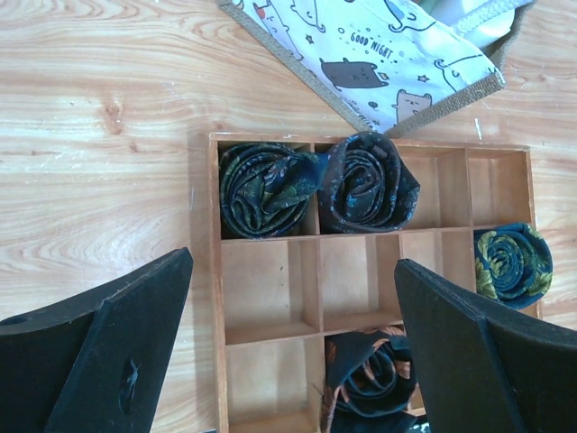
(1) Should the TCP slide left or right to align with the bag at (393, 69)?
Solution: The bag? right.
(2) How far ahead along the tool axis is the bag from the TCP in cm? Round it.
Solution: About 18 centimeters along the axis.
